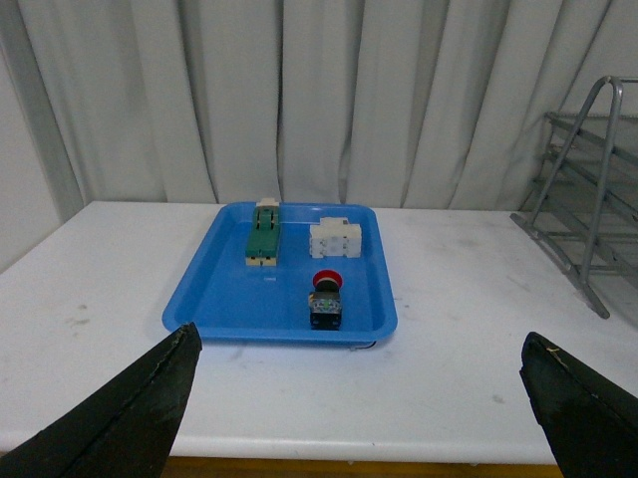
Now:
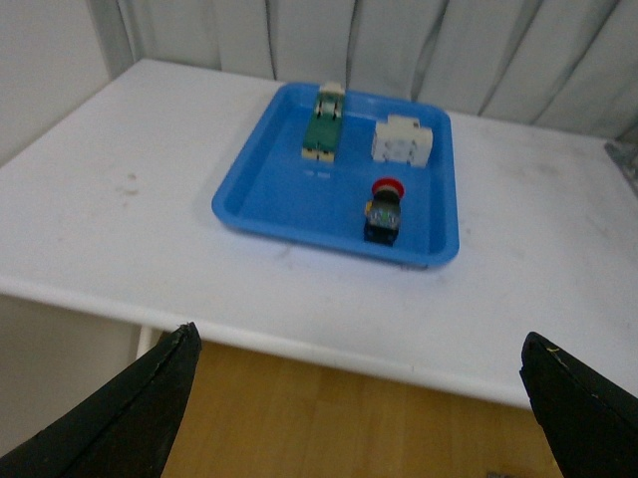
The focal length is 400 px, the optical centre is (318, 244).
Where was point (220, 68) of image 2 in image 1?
[166, 200]
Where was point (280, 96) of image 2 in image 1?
[222, 215]
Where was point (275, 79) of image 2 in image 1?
[217, 202]
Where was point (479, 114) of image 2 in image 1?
[401, 206]
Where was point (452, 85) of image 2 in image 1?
[371, 185]
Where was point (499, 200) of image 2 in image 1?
[430, 275]
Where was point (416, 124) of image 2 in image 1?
[345, 222]
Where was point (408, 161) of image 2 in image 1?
[344, 254]
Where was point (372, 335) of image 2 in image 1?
[330, 418]
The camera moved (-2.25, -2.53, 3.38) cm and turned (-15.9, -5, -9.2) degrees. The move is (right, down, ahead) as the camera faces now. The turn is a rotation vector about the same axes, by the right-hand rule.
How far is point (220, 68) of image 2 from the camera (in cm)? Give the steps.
Same point in image 1: (166, 200)
Lens distortion: small
Corrected for the turn = (166, 200) rotated by (15.9, 5, 9.2) degrees = (213, 61)
Disparity in x = 213 - 220 = -7 px, too small to triangulate
Depth by eye ≈ 67.1 cm
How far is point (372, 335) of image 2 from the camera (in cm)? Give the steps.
Same point in image 1: (330, 418)
Lens distortion: small
Corrected for the turn = (330, 418) rotated by (15.9, 5, 9.2) degrees = (345, 301)
Disparity in y = 301 - 335 = -34 px
Pixels from centre = 301 - 244 = 57 px
Depth = (focal length · move down - pixels from centre · move ahead) / disparity = (400 · (-2.53) - 57 · 3.38) / (-34) = (-1012 - 192.66) / (-34) = -1204.66 / (-34) = 35.4 cm
